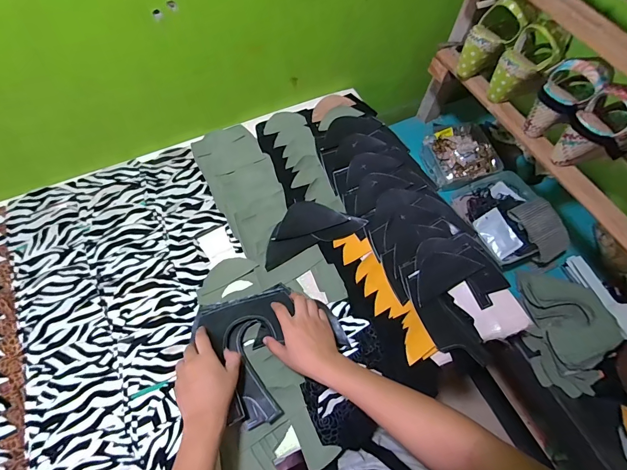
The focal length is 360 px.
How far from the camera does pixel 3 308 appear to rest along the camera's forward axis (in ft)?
1.893

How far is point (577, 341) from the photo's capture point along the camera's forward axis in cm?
72.7

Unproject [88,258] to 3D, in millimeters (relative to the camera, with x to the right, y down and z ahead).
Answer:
(-385, 40, 617)

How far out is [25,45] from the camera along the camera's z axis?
18.92 inches

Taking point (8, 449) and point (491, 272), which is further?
point (491, 272)

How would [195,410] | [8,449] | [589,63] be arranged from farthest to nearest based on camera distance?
[589,63]
[8,449]
[195,410]

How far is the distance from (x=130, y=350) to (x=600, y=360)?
0.852m

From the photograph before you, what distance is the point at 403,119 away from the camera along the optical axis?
1.036m

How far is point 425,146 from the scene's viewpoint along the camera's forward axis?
90.4cm

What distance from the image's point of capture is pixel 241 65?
67.4 cm

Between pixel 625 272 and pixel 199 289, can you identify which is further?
pixel 625 272

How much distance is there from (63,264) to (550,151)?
0.876 m

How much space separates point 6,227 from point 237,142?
44.0 cm

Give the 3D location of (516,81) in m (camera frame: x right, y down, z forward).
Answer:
(0.368, -0.279, 0.654)

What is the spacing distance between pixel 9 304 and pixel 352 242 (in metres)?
0.577

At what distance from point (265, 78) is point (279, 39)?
8.7cm

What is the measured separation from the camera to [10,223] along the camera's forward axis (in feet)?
2.117

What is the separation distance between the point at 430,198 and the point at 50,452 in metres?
0.722

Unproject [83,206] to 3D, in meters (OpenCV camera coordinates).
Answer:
(-0.427, -0.054, 0.667)

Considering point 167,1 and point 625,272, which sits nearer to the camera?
point 167,1

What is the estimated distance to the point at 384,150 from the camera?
0.751m

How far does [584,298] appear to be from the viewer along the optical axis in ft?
2.515

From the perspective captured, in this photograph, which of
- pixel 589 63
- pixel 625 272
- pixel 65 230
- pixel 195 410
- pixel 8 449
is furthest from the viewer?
pixel 625 272
